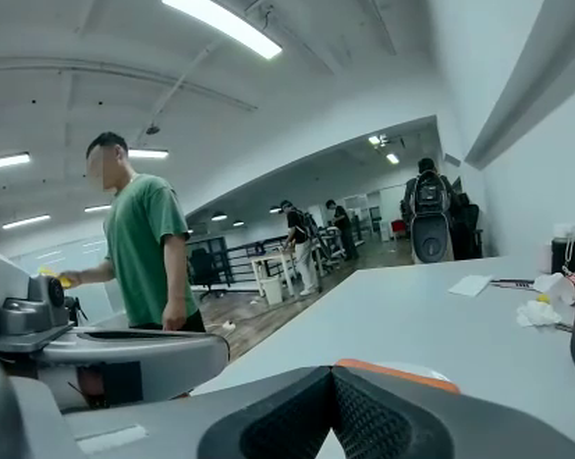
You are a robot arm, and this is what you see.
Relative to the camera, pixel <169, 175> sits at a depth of 4981 millimetres.
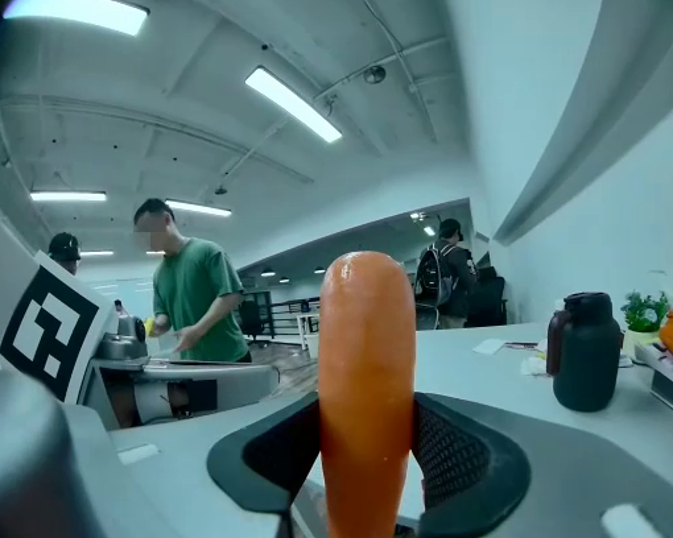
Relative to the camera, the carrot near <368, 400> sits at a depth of 70 millimetres.
